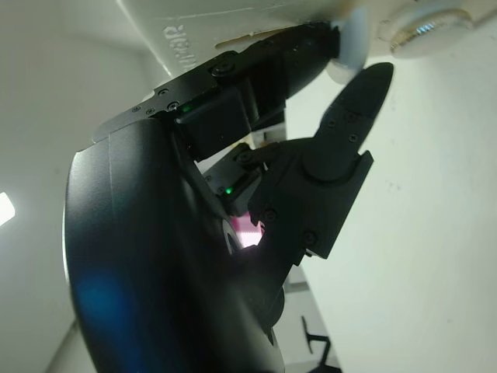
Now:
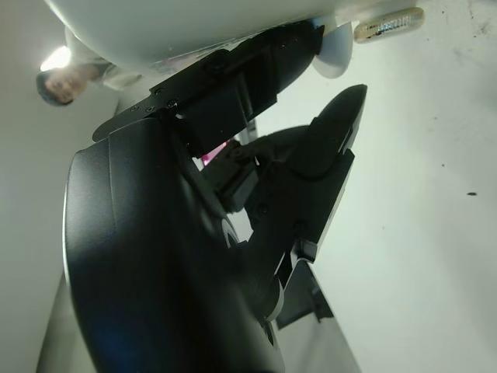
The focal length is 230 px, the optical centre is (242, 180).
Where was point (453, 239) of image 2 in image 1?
out of view
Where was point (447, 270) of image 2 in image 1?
out of view
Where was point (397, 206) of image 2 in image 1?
[492, 267]
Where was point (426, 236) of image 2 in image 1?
out of view
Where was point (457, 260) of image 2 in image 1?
out of view
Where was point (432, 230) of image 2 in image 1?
out of view
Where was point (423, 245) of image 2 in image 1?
out of view
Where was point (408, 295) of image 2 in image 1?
out of view
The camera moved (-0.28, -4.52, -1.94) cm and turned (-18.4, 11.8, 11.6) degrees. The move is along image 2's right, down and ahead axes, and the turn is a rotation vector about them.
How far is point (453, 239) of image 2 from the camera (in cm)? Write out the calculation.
Match in image 1: out of view, so can't triangulate
Depth ≈ 14.6 cm
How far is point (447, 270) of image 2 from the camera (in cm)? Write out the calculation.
Match in image 1: out of view, so can't triangulate
Depth ≈ 16.1 cm
